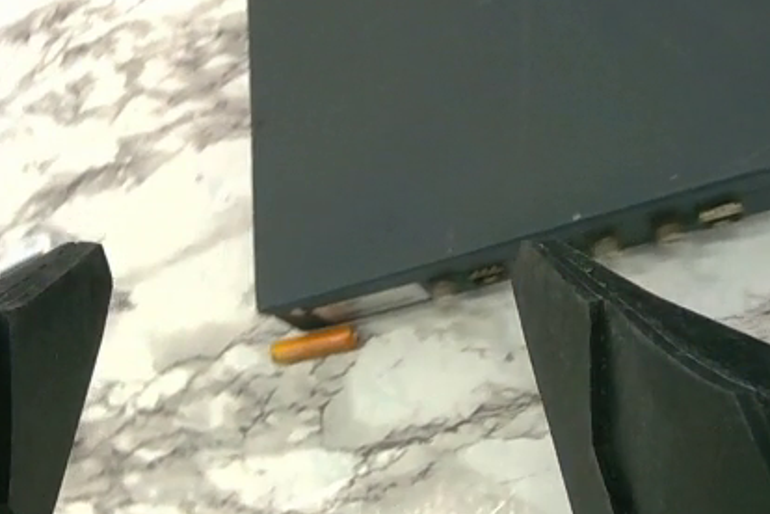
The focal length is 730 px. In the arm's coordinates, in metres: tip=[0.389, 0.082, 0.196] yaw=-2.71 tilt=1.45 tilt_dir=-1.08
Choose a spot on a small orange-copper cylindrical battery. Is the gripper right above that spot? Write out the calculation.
Small orange-copper cylindrical battery: pixel (337, 339)
Going straight down, the gripper lands at: (527, 435)
Offset right in the picture ≈ -0.078 m
Offset up in the picture ≈ 0.048 m
Picture right, in the arm's axes = (cos(yaw), sin(yaw)) = (cos(-2.71), sin(-2.71)) = (-0.908, -0.418)
Picture up, in the arm's axes = (-sin(yaw), cos(yaw)) = (0.418, -0.908)
Move = offset right × picture right + offset up × picture up = -0.078 × (-0.908, -0.418) + 0.048 × (0.418, -0.908) = (0.091, -0.011) m
New position = tip + move = (0.389, 0.082) + (0.091, -0.011) = (0.480, 0.071) m
Distance to move = √(0.091² + (-0.011)²) = 0.092 m
Lined up (within 0.02 m)? 0.092 ≥ 0.02, so no
